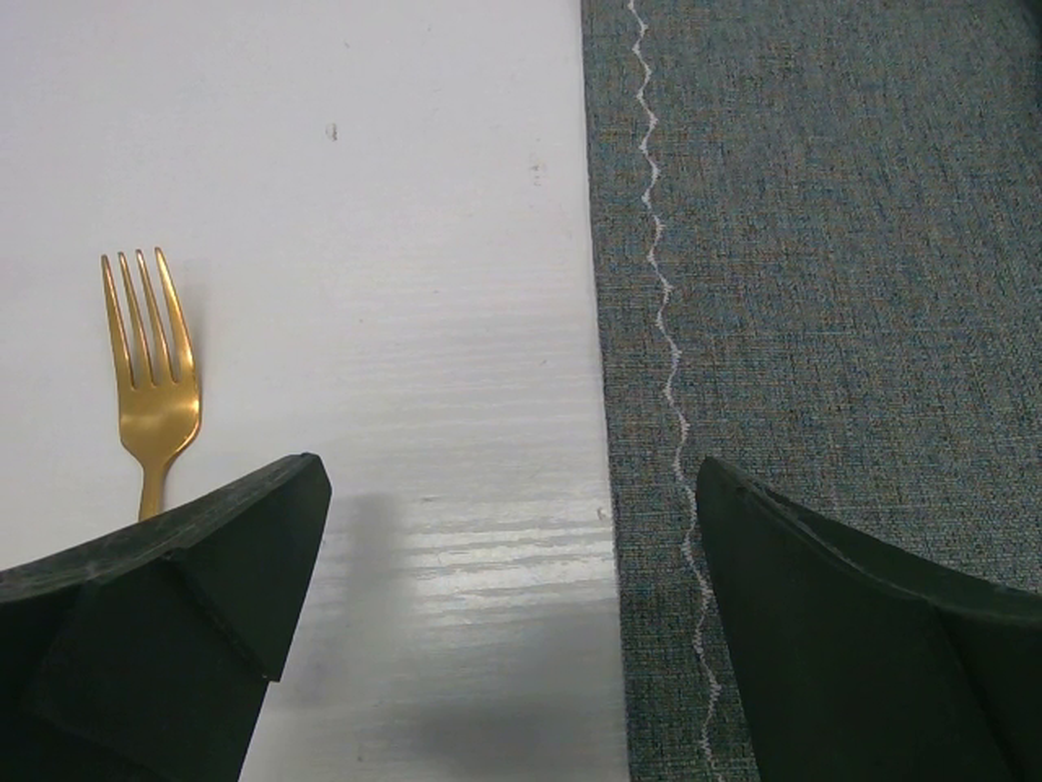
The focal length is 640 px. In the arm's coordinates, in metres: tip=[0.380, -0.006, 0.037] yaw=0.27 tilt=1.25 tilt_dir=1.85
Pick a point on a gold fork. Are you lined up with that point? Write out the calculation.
Gold fork: pixel (160, 403)
Going straight down, the gripper lands at: (517, 500)
Error right in the picture ≈ -0.110 m
Error up in the picture ≈ 0.028 m
Picture right, in the arm's axes = (cos(yaw), sin(yaw)) = (cos(0.27), sin(0.27)) = (0.964, 0.267)
Picture up, in the arm's axes = (-sin(yaw), cos(yaw)) = (-0.267, 0.964)
Move = error right × picture right + error up × picture up = -0.110 × (0.964, 0.267) + 0.028 × (-0.267, 0.964) = (-0.114, -0.002) m
New position = tip + move = (0.380, -0.006) + (-0.114, -0.002) = (0.266, -0.008) m
Length of the move = √((-0.114)² + (-0.002)²) = 0.114 m
Lined up (within 0.02 m)? 0.114 ≥ 0.02, so no
